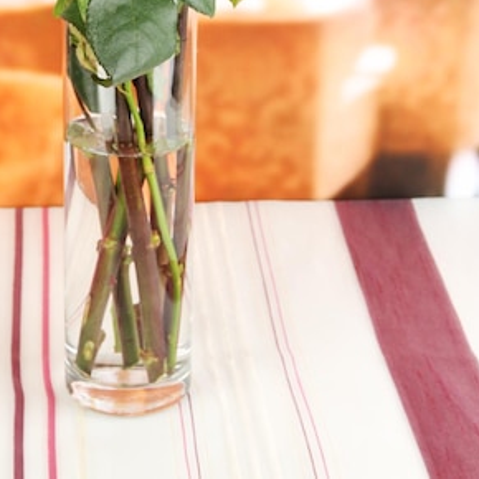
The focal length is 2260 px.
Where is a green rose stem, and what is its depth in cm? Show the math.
Position in the image: (149, 246)
Edges: (129, 81), (172, 369)
Size in pixels = sqrt((172 - 129)**2 + (369 - 81)**2) = 291 px
True size ~ 15.4 cm
Distance from the camera = focal length * true size / size in pixels = 2260 * 15.4 / 291 = 119.6 cm
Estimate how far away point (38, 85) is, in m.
1.43
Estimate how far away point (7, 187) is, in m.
1.46
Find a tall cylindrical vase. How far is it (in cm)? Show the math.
Position in the image: (131, 232)
Edges: (124, 413), (184, 10)
Size in pixels = sqrt((184 - 124)**2 + (413 - 10)**2) = 407 px
True size ~ 21.6 cm
Distance from the camera = focal length * true size / size in pixels = 2260 * 21.6 / 407 = 119.9 cm
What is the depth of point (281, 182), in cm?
147.7
